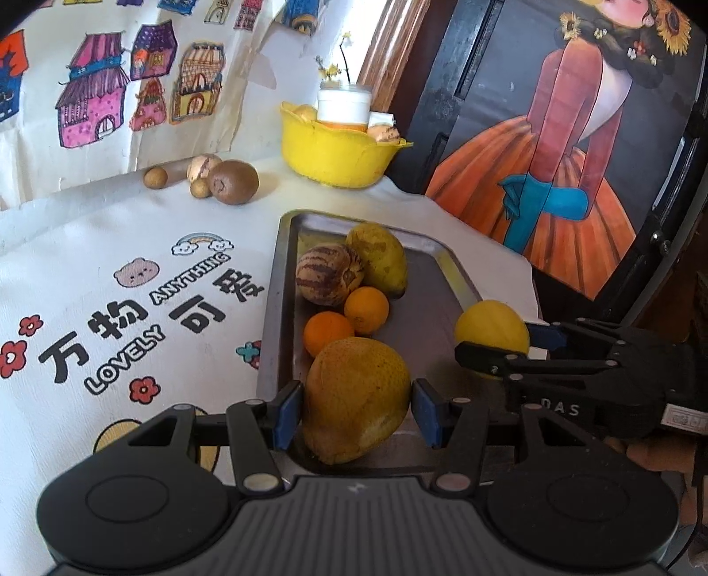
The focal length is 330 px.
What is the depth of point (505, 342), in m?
0.204
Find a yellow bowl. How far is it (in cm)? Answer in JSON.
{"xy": [343, 158], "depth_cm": 42.0}
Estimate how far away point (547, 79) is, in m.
0.534
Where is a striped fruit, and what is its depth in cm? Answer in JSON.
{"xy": [330, 270], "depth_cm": 22.7}
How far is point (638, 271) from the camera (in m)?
0.687
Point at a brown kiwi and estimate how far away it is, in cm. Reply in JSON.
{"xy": [234, 183], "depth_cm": 31.6}
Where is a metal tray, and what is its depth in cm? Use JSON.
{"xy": [419, 328], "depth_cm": 27.0}
